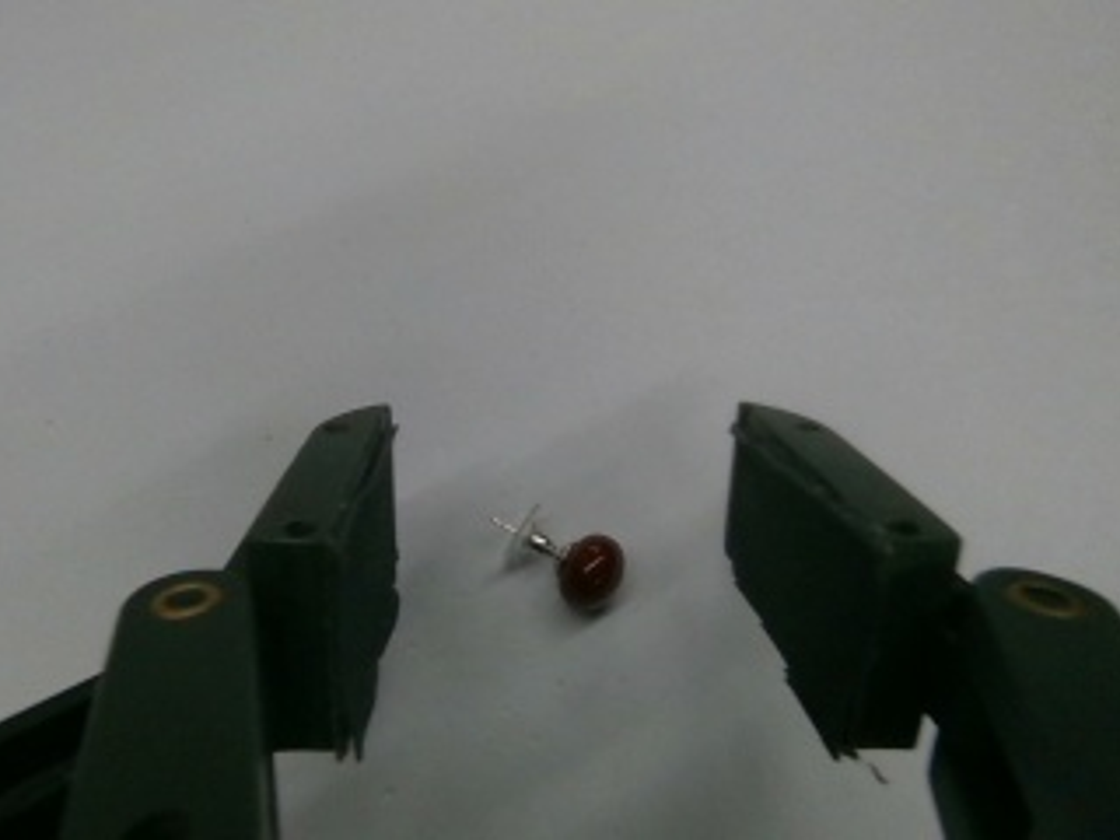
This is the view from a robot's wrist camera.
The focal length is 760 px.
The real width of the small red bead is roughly 1.1 centimeters.
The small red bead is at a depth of 11.2 centimeters.
